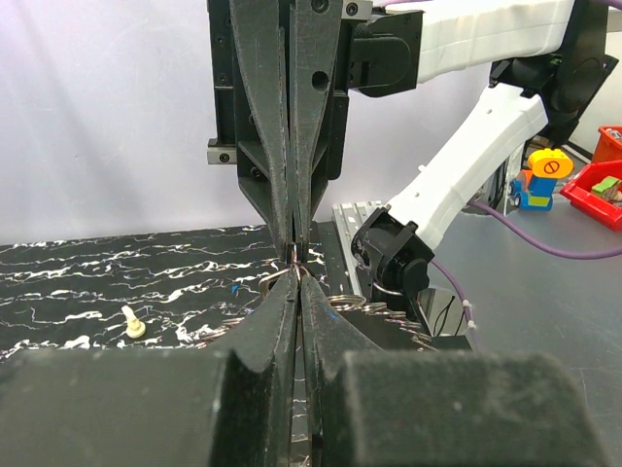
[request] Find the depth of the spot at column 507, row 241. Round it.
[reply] It's 26 in away.
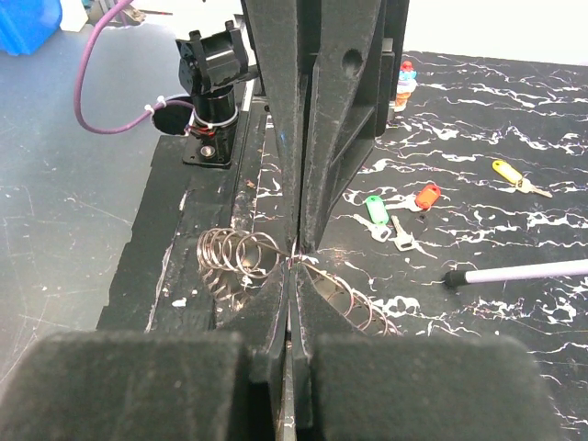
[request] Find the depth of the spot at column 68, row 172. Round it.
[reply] It's 19 in away.
